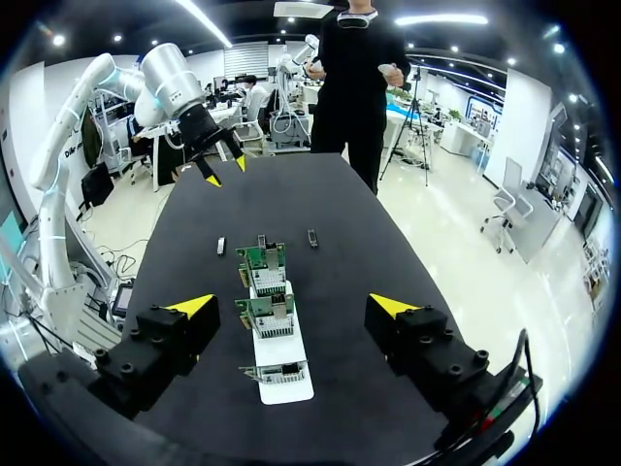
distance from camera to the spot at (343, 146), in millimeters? Depth: 1015 millimeters.
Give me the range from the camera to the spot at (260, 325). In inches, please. Roughly 9.8 inches.
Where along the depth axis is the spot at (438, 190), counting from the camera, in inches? Maybe 84.7 inches.
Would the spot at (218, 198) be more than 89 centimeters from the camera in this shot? no
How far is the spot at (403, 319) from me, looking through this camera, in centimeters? It's about 7.0 centimeters away.
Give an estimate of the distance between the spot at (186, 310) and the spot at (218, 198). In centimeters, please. I'd say 56.9 centimeters.
